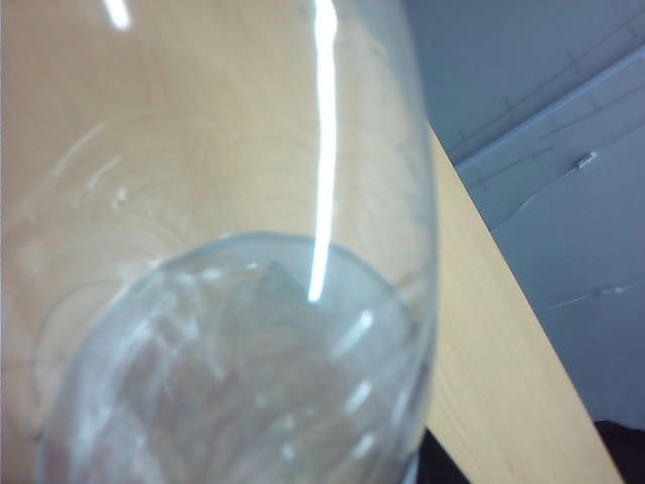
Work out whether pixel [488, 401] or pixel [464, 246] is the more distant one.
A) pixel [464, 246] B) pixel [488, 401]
A
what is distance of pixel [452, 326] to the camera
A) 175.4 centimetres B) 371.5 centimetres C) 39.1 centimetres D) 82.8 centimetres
C
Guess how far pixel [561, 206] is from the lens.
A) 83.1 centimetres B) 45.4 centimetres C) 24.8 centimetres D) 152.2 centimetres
D
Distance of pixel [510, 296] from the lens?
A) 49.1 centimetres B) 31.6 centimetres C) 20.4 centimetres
A
